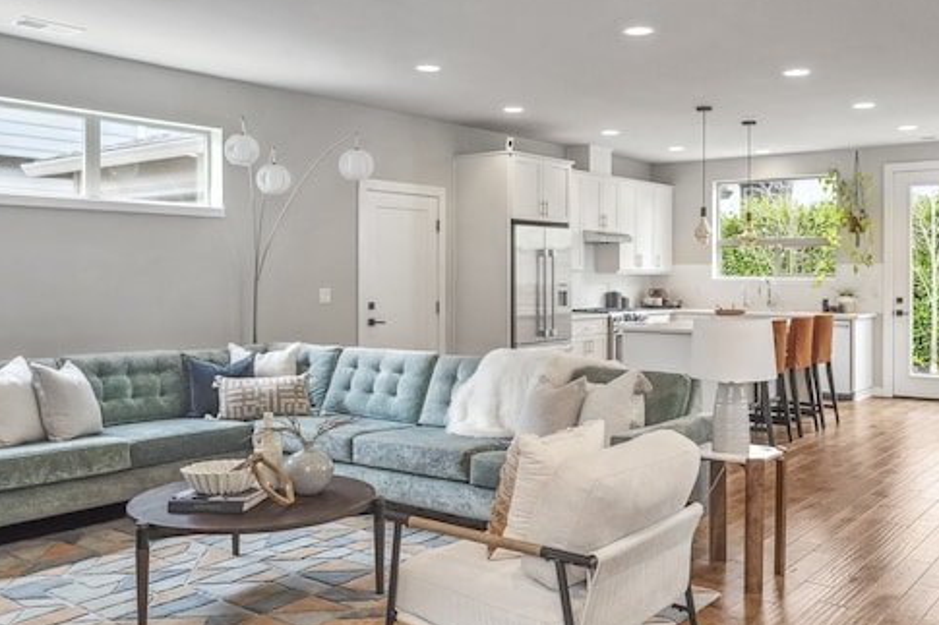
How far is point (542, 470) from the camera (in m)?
2.422
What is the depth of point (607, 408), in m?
4.113
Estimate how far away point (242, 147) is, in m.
5.641
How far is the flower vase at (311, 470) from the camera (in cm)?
356.6
